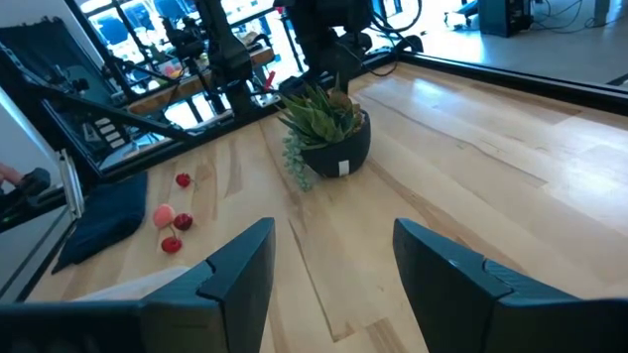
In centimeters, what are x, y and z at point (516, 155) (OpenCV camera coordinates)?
(21.4, -2.3, 33.9)

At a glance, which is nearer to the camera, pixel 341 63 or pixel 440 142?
pixel 440 142

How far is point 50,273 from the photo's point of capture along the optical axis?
0.461 meters

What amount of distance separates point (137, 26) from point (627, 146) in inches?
149.32

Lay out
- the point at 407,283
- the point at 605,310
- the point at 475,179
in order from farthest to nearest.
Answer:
the point at 475,179
the point at 407,283
the point at 605,310

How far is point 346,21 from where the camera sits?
480 millimetres

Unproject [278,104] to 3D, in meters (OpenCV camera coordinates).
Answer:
(-0.080, -0.161, 0.722)

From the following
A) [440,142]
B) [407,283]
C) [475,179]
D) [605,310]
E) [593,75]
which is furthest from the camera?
[593,75]

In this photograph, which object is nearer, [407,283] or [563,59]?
[407,283]

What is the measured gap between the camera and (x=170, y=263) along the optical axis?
384 millimetres

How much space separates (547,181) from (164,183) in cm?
58.2

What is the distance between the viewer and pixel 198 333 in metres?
0.047

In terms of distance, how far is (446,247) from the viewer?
0.082 metres

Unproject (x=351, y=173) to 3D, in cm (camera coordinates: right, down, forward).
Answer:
(4.8, -0.4, 41.4)

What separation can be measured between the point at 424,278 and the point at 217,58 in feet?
2.179

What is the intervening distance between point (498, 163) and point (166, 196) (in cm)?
49.8

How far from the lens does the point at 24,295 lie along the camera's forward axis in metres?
0.433

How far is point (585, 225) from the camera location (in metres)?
0.245

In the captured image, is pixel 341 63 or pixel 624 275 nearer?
pixel 624 275

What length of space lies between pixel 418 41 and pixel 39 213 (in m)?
0.926

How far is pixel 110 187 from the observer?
25.47 inches

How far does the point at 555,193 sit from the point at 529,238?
60 millimetres

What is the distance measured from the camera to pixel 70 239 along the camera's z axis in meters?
0.508
